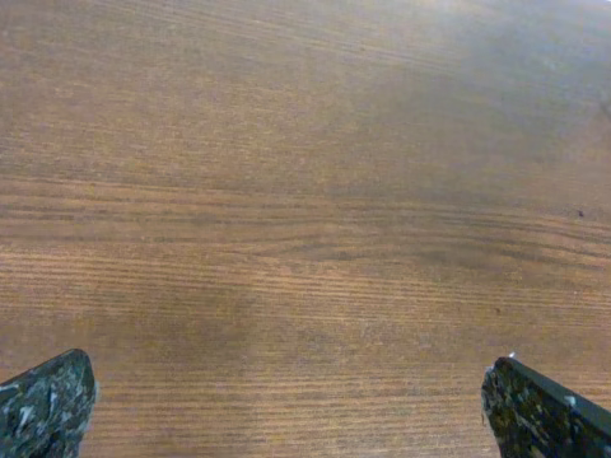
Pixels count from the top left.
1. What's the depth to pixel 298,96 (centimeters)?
That's 26.7 cm.
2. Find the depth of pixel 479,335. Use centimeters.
That's 19.9 cm.
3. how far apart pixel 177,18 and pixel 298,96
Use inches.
Somewhere around 4.1 in.
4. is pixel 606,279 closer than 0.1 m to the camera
nope
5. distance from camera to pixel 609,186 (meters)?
0.303 m from the camera.
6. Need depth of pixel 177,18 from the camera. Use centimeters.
The camera is 28.1 cm from pixel 177,18.
